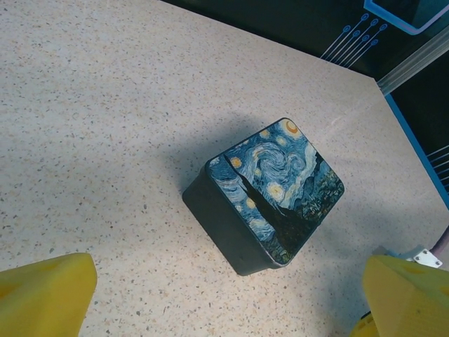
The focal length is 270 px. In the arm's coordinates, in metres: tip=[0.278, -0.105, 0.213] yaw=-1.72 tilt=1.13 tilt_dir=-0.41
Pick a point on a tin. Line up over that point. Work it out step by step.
Tin: pixel (270, 193)
Where the gripper would land: (120, 316)
Offset right in the image ≈ 0.117 m
Offset up in the image ≈ 0.120 m
Image right, in the arm's axes = (cos(yaw), sin(yaw)) = (cos(-1.72), sin(-1.72)) = (-0.149, -0.989)
Image up, in the arm's axes = (-sin(yaw), cos(yaw)) = (0.989, -0.149)
Move = offset right × image right + offset up × image up = 0.117 × (-0.149, -0.989) + 0.120 × (0.989, -0.149) = (0.101, -0.134) m
Target = tip + move = (0.278, -0.105) + (0.101, -0.134) = (0.379, -0.239) m
Length of the move = √(0.101² + (-0.134)²) = 0.168 m
Lined up before the move (within 0.02 m)? 0.168 ≥ 0.02, so no
